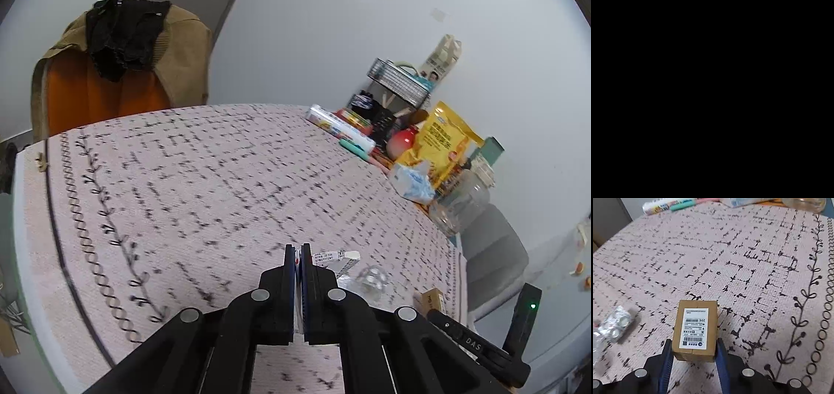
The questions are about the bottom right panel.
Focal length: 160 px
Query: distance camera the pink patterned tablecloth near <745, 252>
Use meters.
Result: 0.223m.
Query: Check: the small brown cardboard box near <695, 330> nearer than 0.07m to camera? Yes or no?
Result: No.
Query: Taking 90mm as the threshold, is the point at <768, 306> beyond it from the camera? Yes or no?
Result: Yes.
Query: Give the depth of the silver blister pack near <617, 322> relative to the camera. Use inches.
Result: 6.3in.
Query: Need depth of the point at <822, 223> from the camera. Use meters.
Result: 0.243m.
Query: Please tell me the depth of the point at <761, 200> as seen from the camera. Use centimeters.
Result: 33.8cm.
